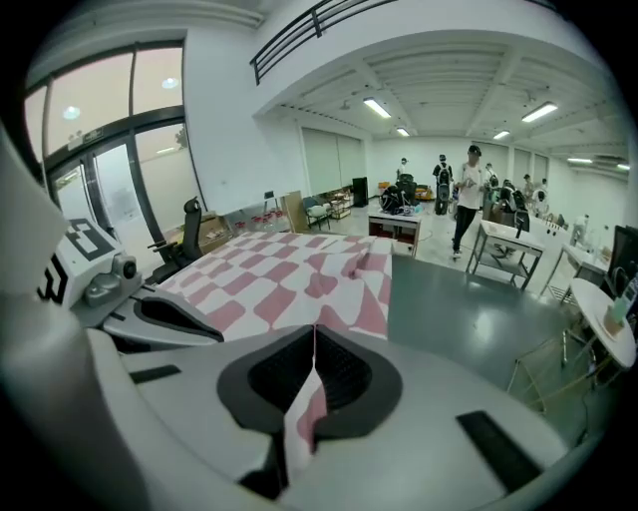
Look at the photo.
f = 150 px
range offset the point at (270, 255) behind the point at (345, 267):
0.6 feet.
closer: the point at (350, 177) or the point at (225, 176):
The point at (225, 176).
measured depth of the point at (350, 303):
0.8 feet.
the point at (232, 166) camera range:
7.4 feet.
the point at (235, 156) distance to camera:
7.3 feet.
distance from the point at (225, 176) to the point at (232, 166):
0.7 feet.
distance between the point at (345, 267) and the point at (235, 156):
9.8 feet.
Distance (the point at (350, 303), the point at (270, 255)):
1.1 feet.
